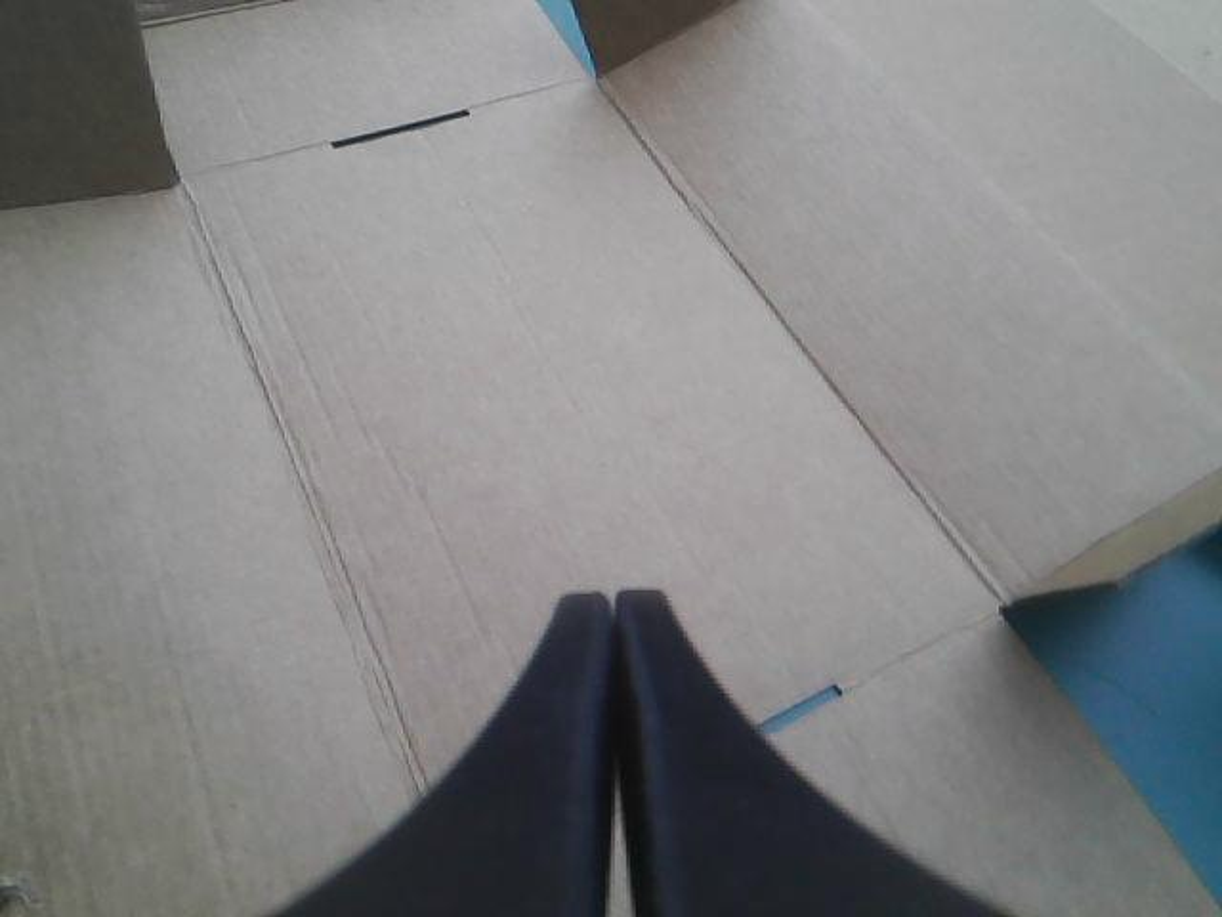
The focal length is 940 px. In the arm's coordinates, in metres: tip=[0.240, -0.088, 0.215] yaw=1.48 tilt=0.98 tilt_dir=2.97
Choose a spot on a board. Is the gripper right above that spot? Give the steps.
Board: at (499, 365)
Spot straight below the gripper: (553, 865)
Offset right in the picture: about -0.020 m
Offset up in the picture: about 0.156 m
Picture right, in the arm's axes = (cos(yaw), sin(yaw)) = (cos(1.48), sin(1.48)) = (0.091, 0.996)
Picture up, in the arm's axes = (-sin(yaw), cos(yaw)) = (-0.996, 0.091)
Move = offset right * picture right + offset up * picture up = -0.020 * (0.091, 0.996) + 0.156 * (-0.996, 0.091) = (-0.157, -0.006) m
Goal = tip + move = (0.240, -0.088) + (-0.157, -0.006) = (0.083, -0.094) m
Distance to move = sqrt((-0.157)^2 + (-0.006)^2) = 0.157 m
Lined up (within 0.02 m)? 0.157 >= 0.02, so no
